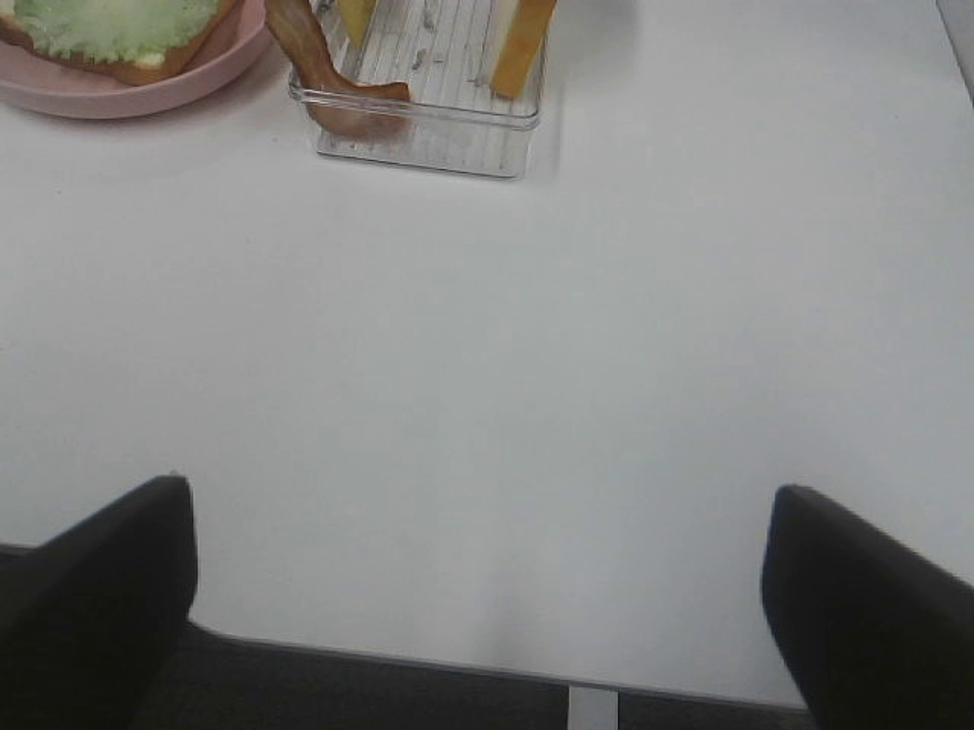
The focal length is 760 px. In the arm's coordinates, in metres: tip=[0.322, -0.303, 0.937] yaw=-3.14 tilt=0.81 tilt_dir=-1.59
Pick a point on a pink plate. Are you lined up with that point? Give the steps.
Pink plate: pixel (35, 84)
Going straight down, the gripper lands at: (466, 634)
Offset right in the picture ≈ -0.246 m
Offset up in the picture ≈ 0.294 m
Picture right, in the arm's axes = (cos(yaw), sin(yaw)) = (cos(-3.14), sin(-3.14)) = (-1.000, -0.002)
Picture up, in the arm's axes = (-sin(yaw), cos(yaw)) = (0.002, -1.000)
Move = offset right · picture right + offset up · picture up = -0.246 · (-1.000, -0.002) + 0.294 · (0.002, -1.000) = (0.247, -0.294) m
New position = tip + move = (0.322, -0.303) + (0.247, -0.294) = (0.569, -0.597) m
Length of the move = √(0.247² + (-0.294)²) = 0.384 m
Lined up (within 0.02 m)? 0.384 ≥ 0.02, so no
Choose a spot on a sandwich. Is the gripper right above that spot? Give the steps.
Sandwich: pixel (137, 41)
Going straight down, the gripper lands at: (466, 634)
Offset right in the picture ≈ -0.185 m
Offset up in the picture ≈ 0.310 m
Picture right, in the arm's axes = (cos(yaw), sin(yaw)) = (cos(-3.14), sin(-3.14)) = (-1.000, -0.002)
Picture up, in the arm's axes = (-sin(yaw), cos(yaw)) = (0.002, -1.000)
Move = offset right · picture right + offset up · picture up = -0.185 · (-1.000, -0.002) + 0.310 · (0.002, -1.000) = (0.186, -0.310) m
New position = tip + move = (0.322, -0.303) + (0.186, -0.310) = (0.508, -0.613) m
Length of the move = √(0.186² + (-0.310)²) = 0.362 m
Lined up (within 0.02 m)? 0.362 ≥ 0.02, so no
